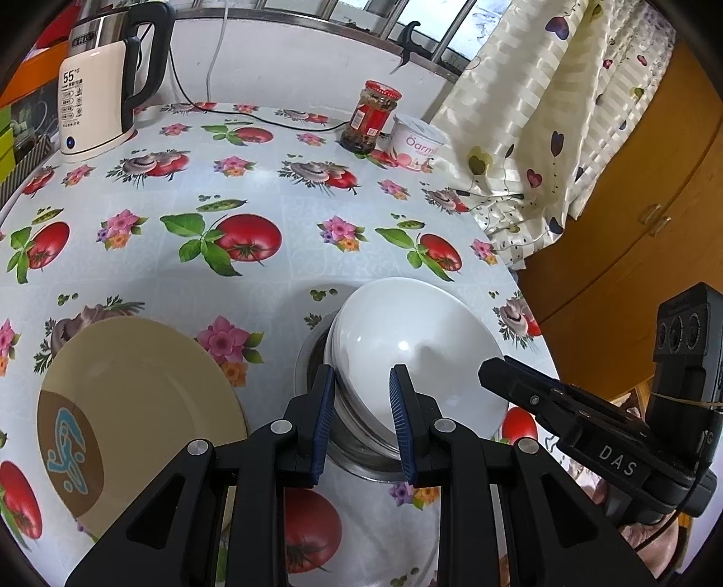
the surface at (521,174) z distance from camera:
23 in.
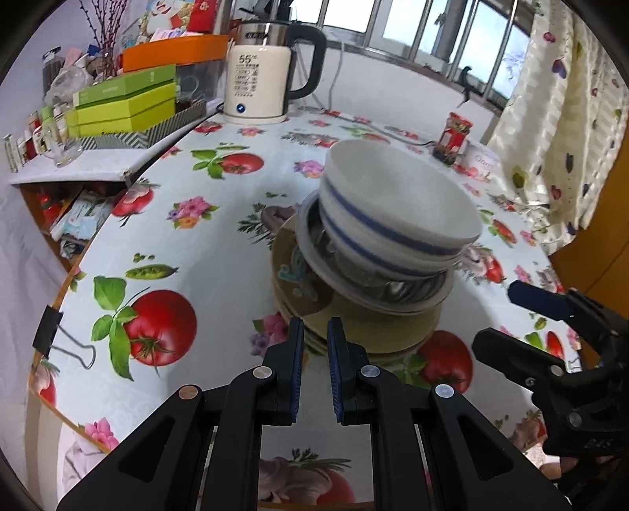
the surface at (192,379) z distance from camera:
6 in.
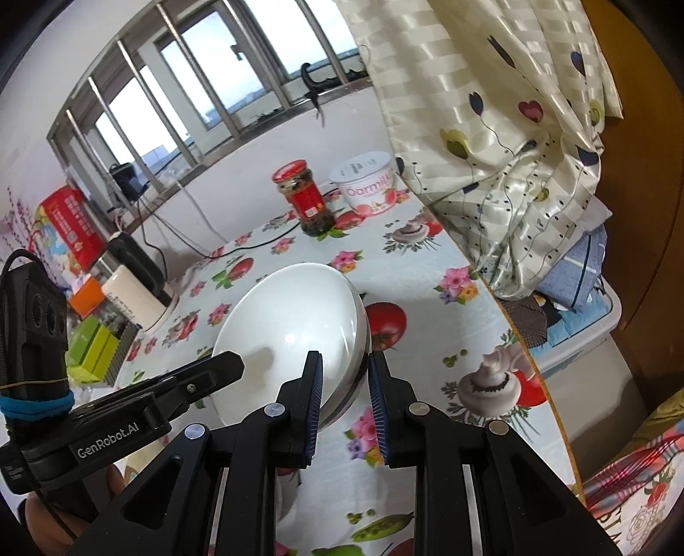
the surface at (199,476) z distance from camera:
2 in.
